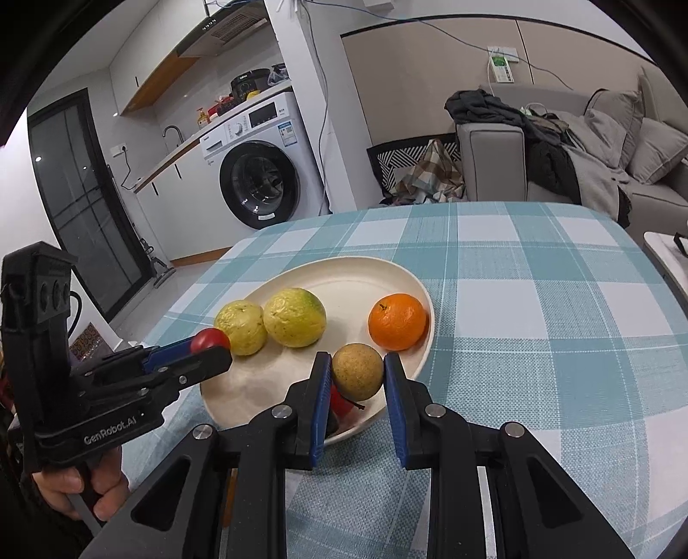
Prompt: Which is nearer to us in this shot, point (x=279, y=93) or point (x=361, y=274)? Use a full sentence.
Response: In the depth comparison of point (x=279, y=93) and point (x=361, y=274), the closer one is point (x=361, y=274).

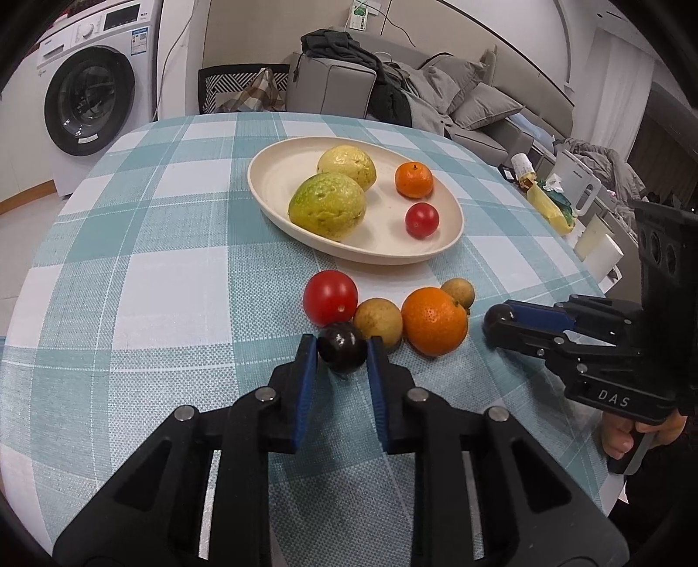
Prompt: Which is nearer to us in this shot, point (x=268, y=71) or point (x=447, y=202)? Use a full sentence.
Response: In the depth comparison of point (x=268, y=71) and point (x=447, y=202), the closer one is point (x=447, y=202).

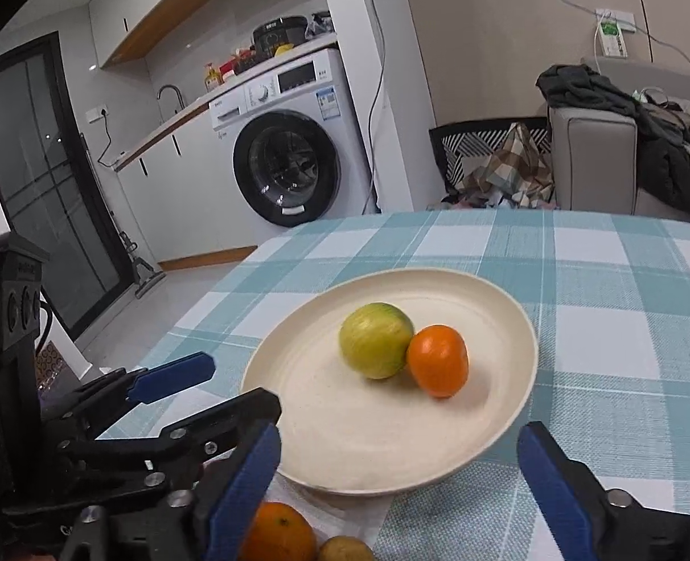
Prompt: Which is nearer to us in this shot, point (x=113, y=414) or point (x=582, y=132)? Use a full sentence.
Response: In the depth comparison of point (x=113, y=414) and point (x=582, y=132), the closer one is point (x=113, y=414).

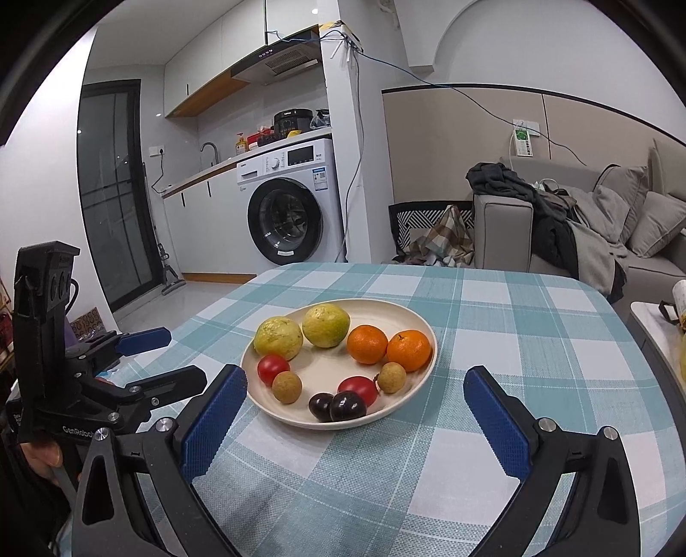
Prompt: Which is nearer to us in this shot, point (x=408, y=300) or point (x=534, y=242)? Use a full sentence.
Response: In the depth comparison of point (x=408, y=300) and point (x=534, y=242), the closer one is point (x=408, y=300).

